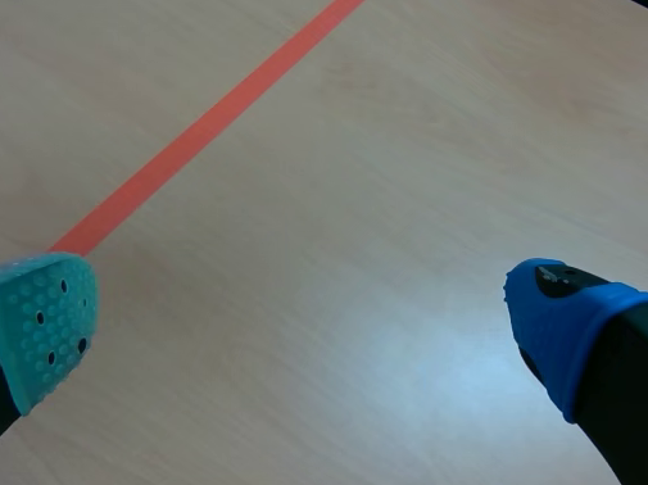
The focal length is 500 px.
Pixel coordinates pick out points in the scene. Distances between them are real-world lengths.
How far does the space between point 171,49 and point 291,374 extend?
0.905 ft

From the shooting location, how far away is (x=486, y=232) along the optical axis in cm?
35.7

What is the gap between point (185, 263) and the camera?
0.321m

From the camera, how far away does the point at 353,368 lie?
300 millimetres

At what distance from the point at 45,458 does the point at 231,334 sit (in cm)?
11.4

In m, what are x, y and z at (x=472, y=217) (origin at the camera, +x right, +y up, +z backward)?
(0.109, 0.018, -0.362)

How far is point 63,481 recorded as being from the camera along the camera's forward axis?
256 mm

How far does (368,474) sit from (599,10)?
0.496m

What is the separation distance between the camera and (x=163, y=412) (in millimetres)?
277

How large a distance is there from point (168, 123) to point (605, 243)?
334 mm

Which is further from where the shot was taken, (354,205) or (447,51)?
(447,51)

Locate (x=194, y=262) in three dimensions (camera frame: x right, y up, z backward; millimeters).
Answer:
(-82, -13, -322)

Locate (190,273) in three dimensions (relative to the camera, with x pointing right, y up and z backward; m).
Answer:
(-0.083, -0.020, -0.318)

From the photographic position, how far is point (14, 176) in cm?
33.8

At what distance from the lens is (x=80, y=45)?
0.400 m

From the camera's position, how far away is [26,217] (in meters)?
0.325

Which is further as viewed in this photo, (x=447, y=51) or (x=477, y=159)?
(x=447, y=51)

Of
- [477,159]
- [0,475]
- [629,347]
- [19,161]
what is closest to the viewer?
[629,347]

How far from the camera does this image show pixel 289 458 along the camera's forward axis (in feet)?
0.893

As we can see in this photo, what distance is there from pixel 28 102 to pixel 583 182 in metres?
0.419

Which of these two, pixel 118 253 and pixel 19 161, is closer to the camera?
pixel 118 253

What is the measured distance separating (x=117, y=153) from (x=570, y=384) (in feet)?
1.104

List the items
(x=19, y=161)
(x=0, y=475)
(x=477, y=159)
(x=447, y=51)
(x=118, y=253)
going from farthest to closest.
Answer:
(x=447, y=51) → (x=477, y=159) → (x=19, y=161) → (x=118, y=253) → (x=0, y=475)
